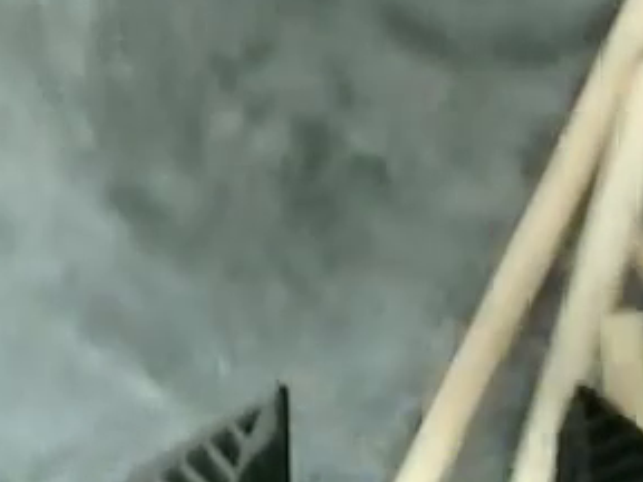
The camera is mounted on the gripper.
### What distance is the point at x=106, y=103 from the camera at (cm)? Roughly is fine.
Approximately 16 cm.

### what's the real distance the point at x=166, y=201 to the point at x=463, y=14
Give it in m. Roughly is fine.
Approximately 0.05 m.

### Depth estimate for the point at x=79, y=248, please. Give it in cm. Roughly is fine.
Approximately 17 cm.

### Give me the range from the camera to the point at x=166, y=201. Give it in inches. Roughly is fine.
Approximately 6 in.

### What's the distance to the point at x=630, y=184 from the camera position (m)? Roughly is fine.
Approximately 0.15 m.

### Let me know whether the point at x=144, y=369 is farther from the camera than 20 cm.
No.

